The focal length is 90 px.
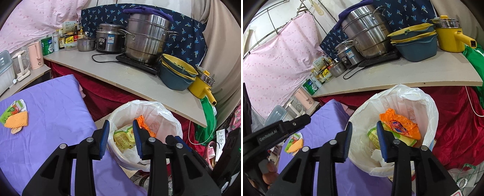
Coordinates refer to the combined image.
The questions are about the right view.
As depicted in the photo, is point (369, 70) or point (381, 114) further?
point (369, 70)

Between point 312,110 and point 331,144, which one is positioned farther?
point 312,110

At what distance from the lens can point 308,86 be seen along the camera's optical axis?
3.163 ft

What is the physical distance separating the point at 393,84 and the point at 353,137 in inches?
8.30

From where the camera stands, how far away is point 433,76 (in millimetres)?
215

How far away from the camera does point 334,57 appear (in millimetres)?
1211

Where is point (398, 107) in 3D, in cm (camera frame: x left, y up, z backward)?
(-11.9, -2.2, -30.6)

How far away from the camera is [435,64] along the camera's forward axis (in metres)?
0.245

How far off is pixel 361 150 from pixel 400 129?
0.435ft

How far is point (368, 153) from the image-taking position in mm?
244

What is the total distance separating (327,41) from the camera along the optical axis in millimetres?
975

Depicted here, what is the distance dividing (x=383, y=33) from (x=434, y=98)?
415mm

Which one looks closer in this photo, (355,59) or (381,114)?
(381,114)

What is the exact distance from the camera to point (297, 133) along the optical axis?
47.5 cm

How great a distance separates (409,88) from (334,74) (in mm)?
805

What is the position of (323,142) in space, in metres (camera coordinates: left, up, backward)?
(0.165, -0.165, -0.322)

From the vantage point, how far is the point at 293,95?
91.3 cm

